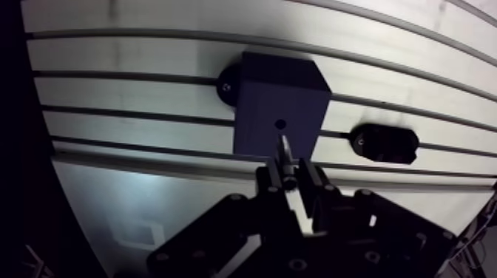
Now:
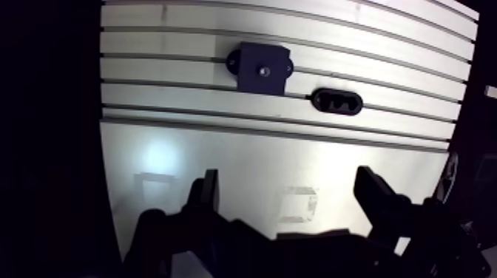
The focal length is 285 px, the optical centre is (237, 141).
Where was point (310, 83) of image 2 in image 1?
[352, 117]
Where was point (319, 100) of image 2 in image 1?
[362, 143]
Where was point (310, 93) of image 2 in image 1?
[349, 131]
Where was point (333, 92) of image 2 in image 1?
[382, 130]
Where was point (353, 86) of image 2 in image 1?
[409, 122]
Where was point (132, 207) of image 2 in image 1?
[112, 242]
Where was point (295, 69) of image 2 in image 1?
[332, 98]
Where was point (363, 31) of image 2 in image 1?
[440, 44]
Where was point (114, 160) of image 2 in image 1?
[80, 199]
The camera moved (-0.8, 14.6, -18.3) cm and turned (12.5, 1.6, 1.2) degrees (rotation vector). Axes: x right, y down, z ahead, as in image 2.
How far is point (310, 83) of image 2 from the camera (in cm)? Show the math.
Match in image 1: (352, 117)
Lens distortion: too large to triangulate
Depth by eye ≈ 50.4 cm
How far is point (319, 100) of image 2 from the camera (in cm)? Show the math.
Match in image 1: (362, 143)
Lens distortion: too large to triangulate
Depth by eye ≈ 50.6 cm
